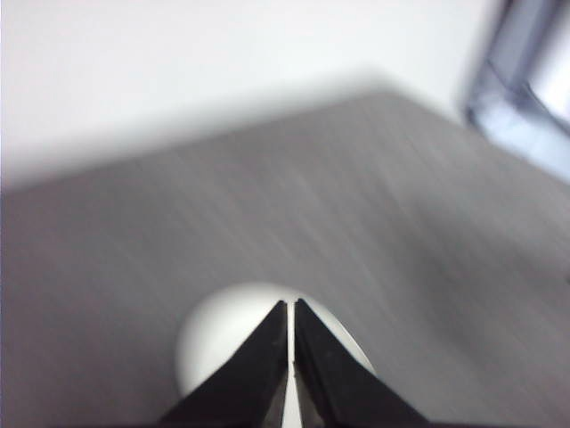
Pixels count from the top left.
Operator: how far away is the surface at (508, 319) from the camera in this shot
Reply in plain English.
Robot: Looking through the camera, the surface at (508, 319) is about 581 mm away.
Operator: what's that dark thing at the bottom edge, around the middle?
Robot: it looks like the black fingers of the gripper.
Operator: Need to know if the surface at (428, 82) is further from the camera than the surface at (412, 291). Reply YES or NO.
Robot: YES
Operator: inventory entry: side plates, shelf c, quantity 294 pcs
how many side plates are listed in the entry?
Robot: 294 pcs
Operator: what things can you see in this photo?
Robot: there's a round white plate-like object, a dark grey surface, a pale background and some dark gripper fingers.
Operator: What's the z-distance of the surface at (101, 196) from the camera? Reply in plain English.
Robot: The surface at (101, 196) lies at roughly 653 mm from the camera.
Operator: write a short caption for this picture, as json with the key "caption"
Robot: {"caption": "a blurry view past a dark gripper to a round white object on a grey surface"}
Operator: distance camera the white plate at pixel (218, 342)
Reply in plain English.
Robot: The white plate at pixel (218, 342) sits 481 mm from the camera.
